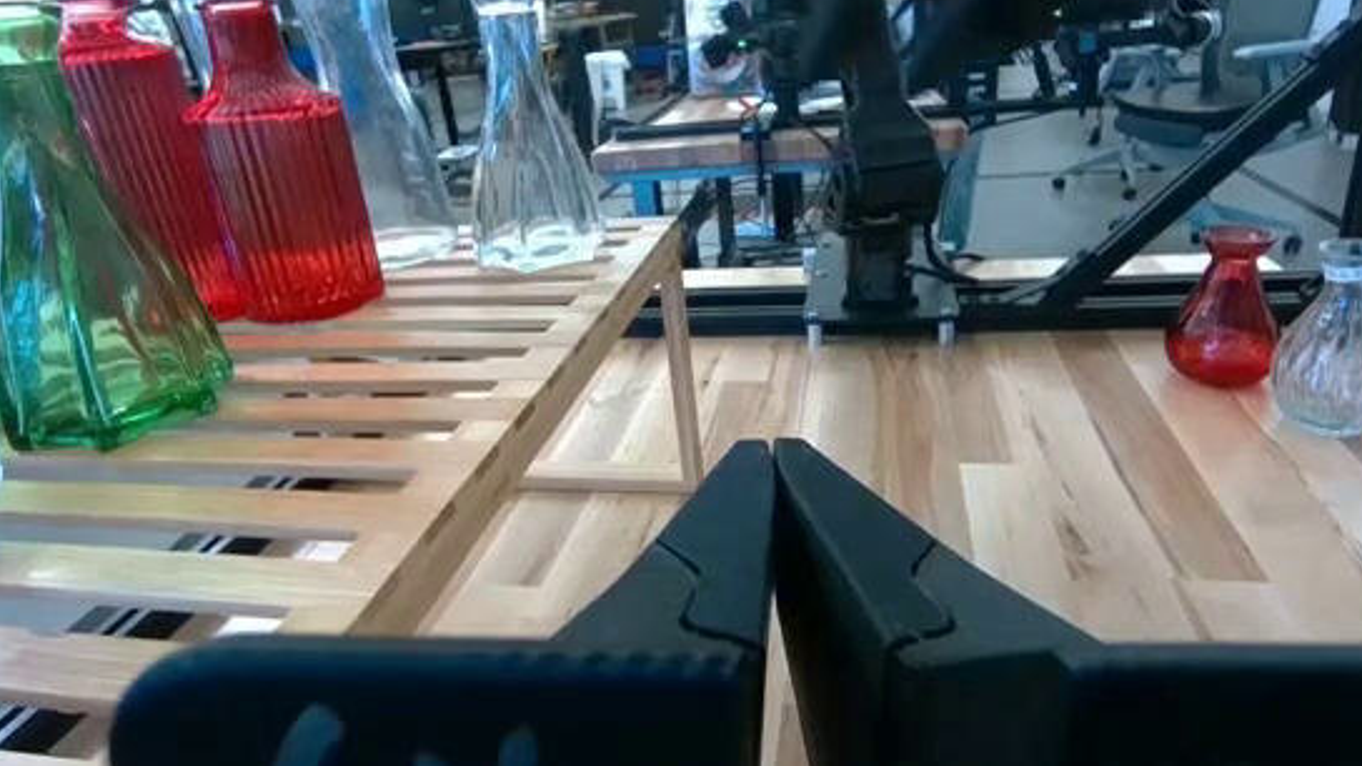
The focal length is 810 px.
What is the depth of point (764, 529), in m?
0.077
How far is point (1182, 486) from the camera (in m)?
0.453
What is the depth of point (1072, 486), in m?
0.463
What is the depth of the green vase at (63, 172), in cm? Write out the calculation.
Actual size ~ 13.0 cm
Opposite edges: (25, 7), (126, 441)
Apparent size = sqrt((126 - 25)**2 + (441 - 7)**2) = 446 px
Distance = focal length * actual size / apparent size = 810 * 13.0 / 446 = 23.6 cm
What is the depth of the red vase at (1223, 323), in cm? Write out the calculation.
Actual size ~ 10.8 cm
Opposite edges: (1223, 226), (1223, 386)
Apparent size = 386 - 226 = 160 px
Distance = focal length * actual size / apparent size = 810 * 10.8 / 160 = 54.7 cm
